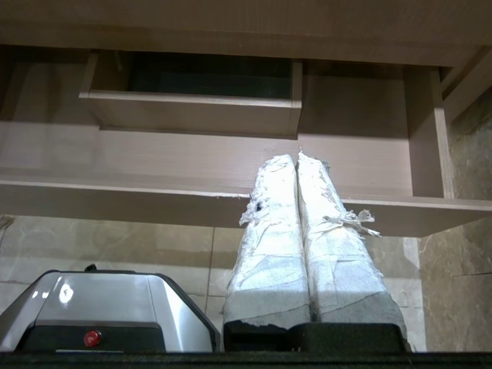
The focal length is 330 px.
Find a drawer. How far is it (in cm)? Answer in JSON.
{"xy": [138, 77], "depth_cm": 79.1}
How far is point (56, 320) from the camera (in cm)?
62.5
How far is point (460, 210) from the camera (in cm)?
48.4
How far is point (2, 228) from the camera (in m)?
0.92
